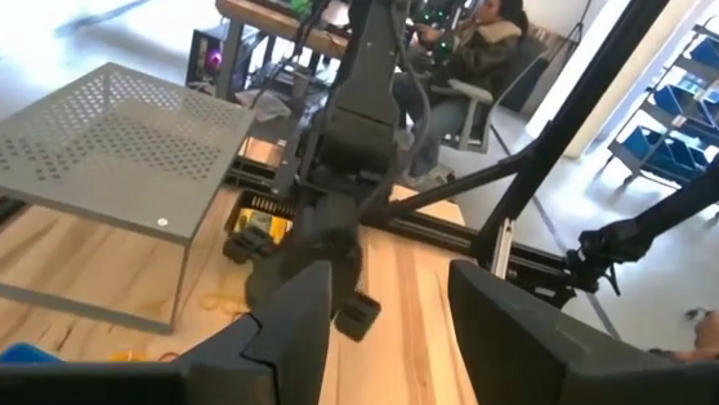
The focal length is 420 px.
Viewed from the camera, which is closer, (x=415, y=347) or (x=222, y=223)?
(x=415, y=347)

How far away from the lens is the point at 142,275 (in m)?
0.524

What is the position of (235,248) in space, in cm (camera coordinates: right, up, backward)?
(-17.8, -6.6, -59.5)

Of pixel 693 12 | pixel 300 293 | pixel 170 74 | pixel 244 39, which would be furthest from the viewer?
pixel 693 12

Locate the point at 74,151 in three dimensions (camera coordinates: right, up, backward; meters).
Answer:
(-0.301, 0.054, -0.435)

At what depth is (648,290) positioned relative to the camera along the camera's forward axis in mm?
2760

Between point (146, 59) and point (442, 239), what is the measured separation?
2.838 m

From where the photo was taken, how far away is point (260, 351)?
61 millimetres

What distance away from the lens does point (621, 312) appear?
2.442 m

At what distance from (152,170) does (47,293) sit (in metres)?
0.185

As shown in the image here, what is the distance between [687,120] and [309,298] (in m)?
4.995

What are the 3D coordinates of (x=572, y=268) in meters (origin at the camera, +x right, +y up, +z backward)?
(0.444, -0.139, -0.867)

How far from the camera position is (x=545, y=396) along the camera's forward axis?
0.063m

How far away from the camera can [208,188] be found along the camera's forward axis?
46.2 cm

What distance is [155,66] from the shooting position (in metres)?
2.848

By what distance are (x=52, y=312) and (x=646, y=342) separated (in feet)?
8.959

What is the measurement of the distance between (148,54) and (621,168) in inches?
191.64

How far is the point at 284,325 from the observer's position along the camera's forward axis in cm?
6.9

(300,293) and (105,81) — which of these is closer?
(300,293)

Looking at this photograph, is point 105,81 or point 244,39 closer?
point 105,81

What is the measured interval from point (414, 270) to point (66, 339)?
504 mm

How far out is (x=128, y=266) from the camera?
52.7cm

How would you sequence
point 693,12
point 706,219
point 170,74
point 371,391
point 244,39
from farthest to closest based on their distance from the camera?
point 706,219
point 693,12
point 170,74
point 244,39
point 371,391
